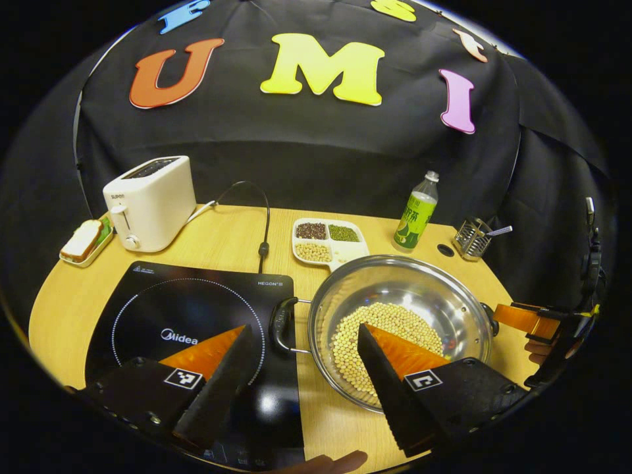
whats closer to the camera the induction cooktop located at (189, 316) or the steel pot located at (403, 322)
Closer: the induction cooktop
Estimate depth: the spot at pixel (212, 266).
I'd estimate 33 cm.
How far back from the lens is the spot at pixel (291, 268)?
I'd say 36 cm.
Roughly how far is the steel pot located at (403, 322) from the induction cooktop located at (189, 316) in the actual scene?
It comes to 28 cm.
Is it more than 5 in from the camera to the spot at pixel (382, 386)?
no
